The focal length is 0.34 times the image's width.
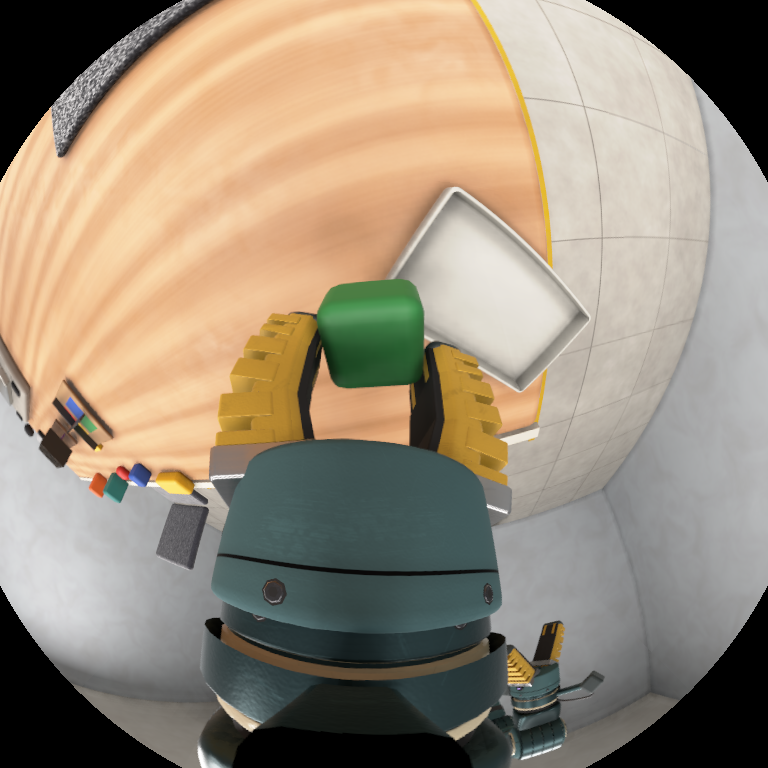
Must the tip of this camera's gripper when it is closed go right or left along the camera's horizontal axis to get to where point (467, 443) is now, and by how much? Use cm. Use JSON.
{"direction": "right", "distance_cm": 3.2}

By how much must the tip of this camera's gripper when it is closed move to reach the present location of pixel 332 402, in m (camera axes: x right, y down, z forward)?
(-0.045, 0.026, 0.137)

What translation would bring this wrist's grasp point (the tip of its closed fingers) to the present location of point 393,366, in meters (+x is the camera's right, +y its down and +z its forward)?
(0.010, 0.000, -0.009)

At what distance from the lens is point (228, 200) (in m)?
0.128

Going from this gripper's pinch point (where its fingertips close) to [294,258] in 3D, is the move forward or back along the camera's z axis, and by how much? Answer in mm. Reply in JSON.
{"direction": "forward", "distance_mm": 45}

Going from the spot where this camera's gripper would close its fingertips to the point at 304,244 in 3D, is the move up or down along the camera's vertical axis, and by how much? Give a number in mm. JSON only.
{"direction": "up", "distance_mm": 89}

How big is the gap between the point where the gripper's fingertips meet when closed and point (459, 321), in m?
0.110

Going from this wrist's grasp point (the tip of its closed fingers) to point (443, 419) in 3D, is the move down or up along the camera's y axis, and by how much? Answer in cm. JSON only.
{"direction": "down", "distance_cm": 1.9}

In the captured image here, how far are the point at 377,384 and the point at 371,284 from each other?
0.044 metres

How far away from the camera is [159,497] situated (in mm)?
2487

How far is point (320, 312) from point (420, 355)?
4.5 centimetres

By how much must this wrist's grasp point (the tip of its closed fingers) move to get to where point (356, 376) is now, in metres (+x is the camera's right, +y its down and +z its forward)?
(-0.005, 0.004, -0.005)

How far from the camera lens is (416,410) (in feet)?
0.368

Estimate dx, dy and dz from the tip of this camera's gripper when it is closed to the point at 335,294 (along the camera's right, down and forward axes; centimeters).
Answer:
(-1.3, -3.0, -1.6)

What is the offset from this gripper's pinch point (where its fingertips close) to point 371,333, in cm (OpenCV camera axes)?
(0.2, -1.2, -1.9)

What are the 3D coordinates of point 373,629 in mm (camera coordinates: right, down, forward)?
(-1, 32, 24)

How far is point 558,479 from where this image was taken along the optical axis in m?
2.110

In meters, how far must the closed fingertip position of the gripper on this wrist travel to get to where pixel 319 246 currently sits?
0.103

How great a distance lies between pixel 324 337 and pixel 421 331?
0.039 m

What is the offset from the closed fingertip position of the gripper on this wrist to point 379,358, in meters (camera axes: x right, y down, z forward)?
(0.005, -0.003, -0.012)
